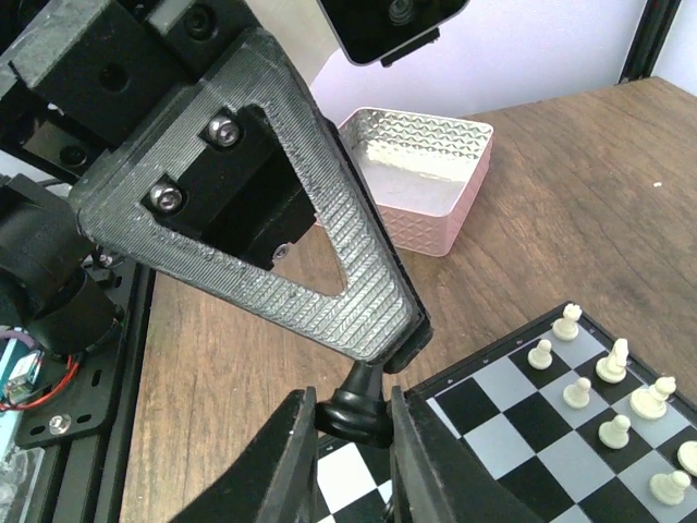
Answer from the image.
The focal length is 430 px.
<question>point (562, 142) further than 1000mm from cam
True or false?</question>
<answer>False.</answer>
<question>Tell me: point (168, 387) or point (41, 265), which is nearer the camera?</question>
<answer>I'd say point (41, 265).</answer>
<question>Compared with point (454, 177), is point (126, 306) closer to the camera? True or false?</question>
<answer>True.</answer>
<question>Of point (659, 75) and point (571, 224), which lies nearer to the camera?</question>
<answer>Point (571, 224) is closer to the camera.</answer>
